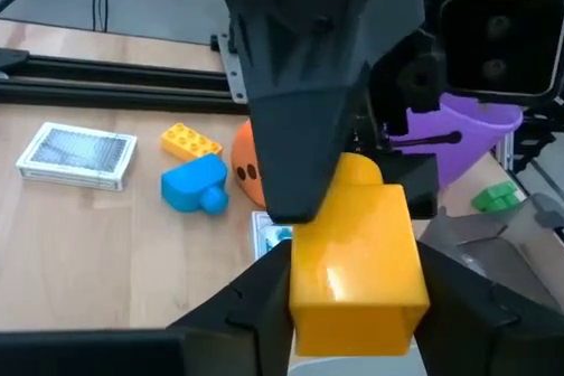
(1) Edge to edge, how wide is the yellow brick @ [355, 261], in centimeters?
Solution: 3.1
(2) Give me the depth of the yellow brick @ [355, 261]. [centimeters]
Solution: 8.7
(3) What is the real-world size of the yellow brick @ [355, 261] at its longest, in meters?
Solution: 0.057
